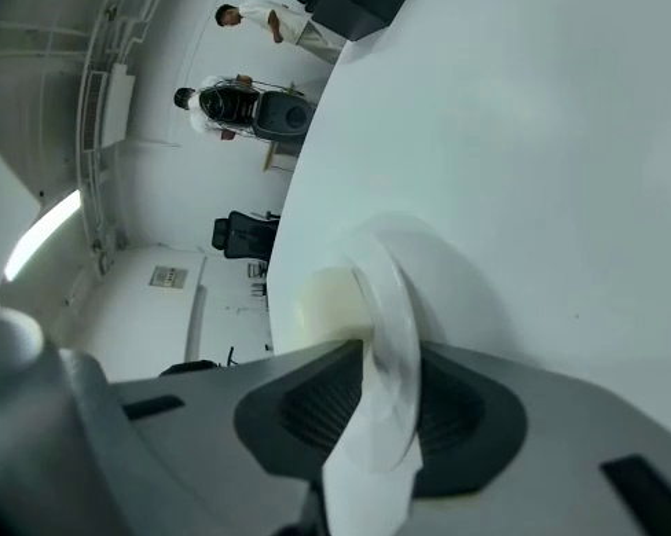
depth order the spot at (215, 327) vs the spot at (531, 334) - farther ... the spot at (215, 327)
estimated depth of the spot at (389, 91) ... 125 millimetres
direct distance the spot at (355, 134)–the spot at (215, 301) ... 3213 millimetres
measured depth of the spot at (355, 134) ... 170 millimetres
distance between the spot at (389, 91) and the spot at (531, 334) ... 183 millimetres
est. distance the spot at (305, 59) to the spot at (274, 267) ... 2991 millimetres
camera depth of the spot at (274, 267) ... 473 millimetres
